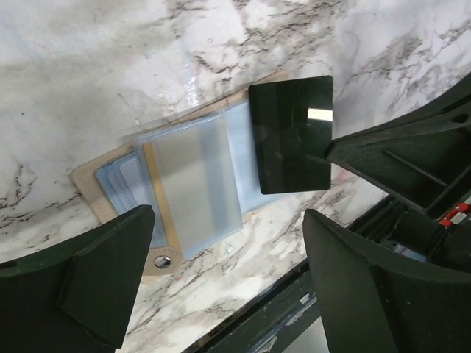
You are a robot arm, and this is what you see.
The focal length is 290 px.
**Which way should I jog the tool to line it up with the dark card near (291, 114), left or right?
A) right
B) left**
A

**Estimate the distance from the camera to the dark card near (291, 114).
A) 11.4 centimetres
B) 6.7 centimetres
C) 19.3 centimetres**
C

